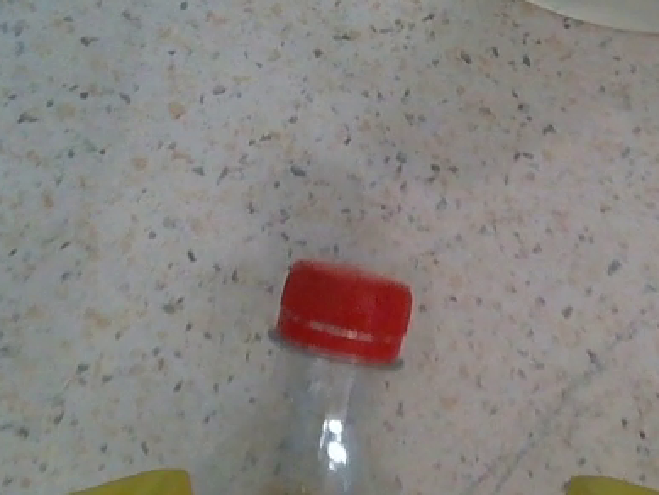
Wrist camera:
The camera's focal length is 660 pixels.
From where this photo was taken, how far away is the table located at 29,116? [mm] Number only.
179
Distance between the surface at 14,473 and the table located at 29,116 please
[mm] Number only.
99
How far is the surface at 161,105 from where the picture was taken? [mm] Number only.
180
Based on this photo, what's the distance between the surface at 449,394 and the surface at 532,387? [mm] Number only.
25
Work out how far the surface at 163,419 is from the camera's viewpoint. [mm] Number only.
186
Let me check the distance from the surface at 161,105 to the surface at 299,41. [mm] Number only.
41
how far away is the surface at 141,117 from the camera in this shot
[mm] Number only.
180
